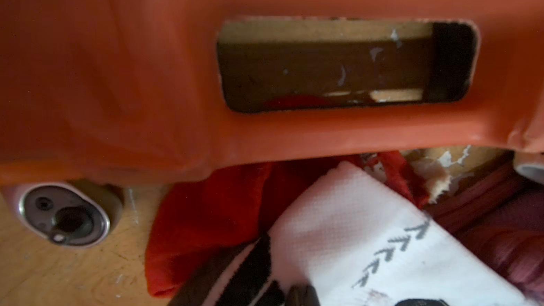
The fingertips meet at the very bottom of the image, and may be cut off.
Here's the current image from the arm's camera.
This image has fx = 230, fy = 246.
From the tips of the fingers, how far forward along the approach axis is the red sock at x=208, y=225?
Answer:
1.1 cm
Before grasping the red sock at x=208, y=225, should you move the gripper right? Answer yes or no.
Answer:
no
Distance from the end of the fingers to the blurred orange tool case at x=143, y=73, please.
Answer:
8.9 cm
